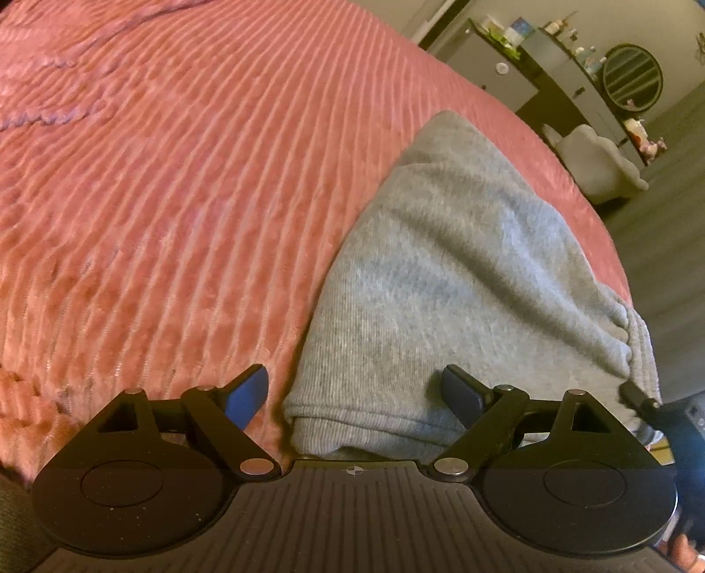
Prompt: What's the distance from my viewpoint to the dresser? Not visible? Then just say 'N/A'.
Response: 46.8 in

Prompt: Based on this photo, what's the distance between the point at column 328, row 339 and the point at column 343, row 374?
Response: 0.7 in

Prompt: Check whether the camera can see a bed.
Response: yes

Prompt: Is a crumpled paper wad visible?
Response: no

Prompt: Can you tell how far the point at column 101, row 284 is from the camera?
Response: 5.0 in

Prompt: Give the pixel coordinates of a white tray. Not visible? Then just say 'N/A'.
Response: N/A

